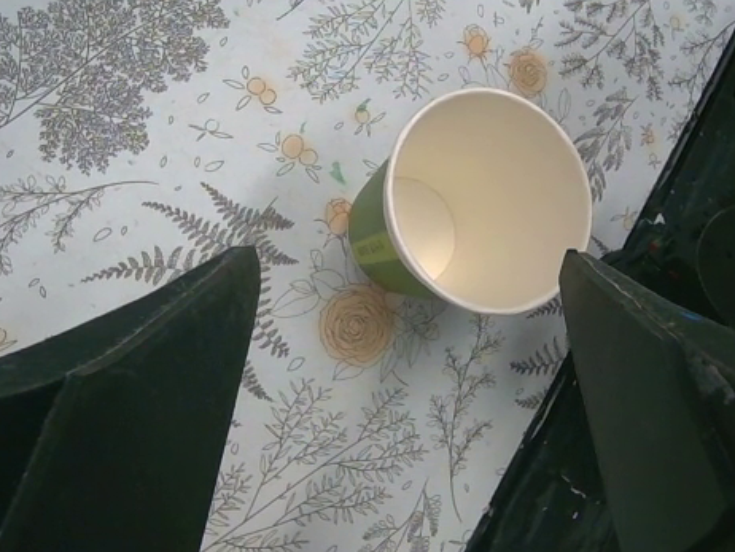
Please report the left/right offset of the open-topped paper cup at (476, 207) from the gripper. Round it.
right 3 cm

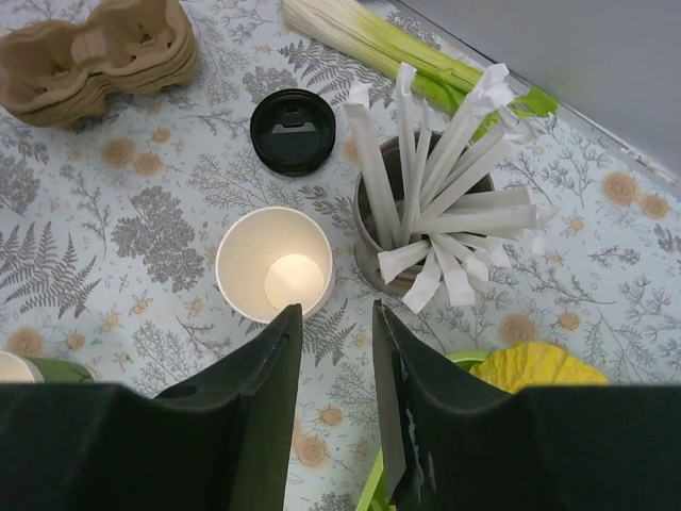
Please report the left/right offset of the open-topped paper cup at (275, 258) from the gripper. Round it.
left 6 cm

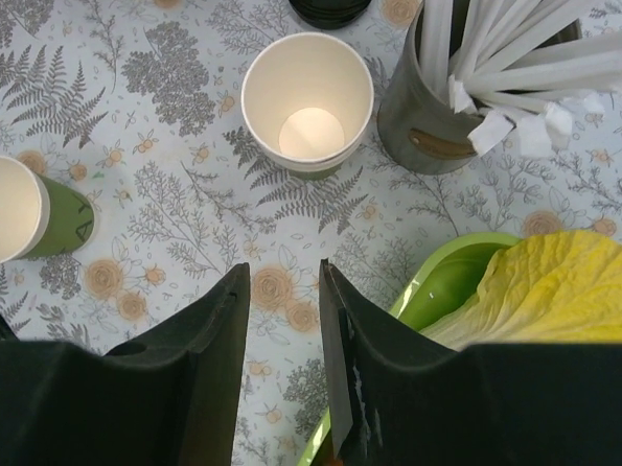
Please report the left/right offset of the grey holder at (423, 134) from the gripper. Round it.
right 10 cm

